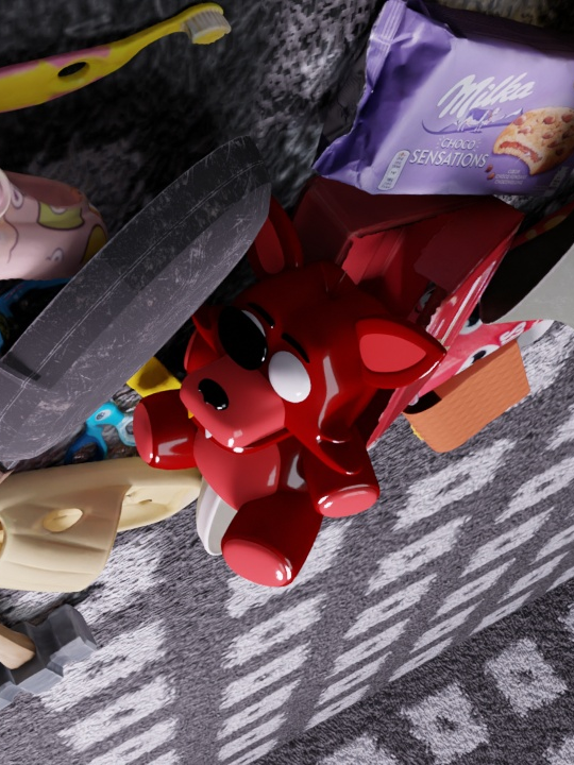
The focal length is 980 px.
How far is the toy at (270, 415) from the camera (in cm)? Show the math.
Endpoints: (379, 301), (205, 548)
True span ≈ 17.8 cm
Span in pixels = √((379 - 205)² + (548 - 301)²) = 302 px
Distance from the camera = focal length · true span / span in pixels = 980 · 17.8 / 302 = 57.8 cm
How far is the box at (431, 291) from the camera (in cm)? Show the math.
Endpoints: (370, 194), (370, 448)
True span ≈ 16.6 cm
Span in pixels = 448 - 194 = 254 px
Distance from the camera = focal length · true span / span in pixels = 980 · 16.6 / 254 = 64.0 cm
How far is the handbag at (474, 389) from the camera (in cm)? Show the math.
Endpoints: (412, 431), (522, 358)
True span ≈ 12.0 cm
Span in pixels = √((522 - 412)² + (431 - 358)²) = 132 px
Distance from the camera = focal length · true span / span in pixels = 980 · 12.0 / 132 = 89.1 cm
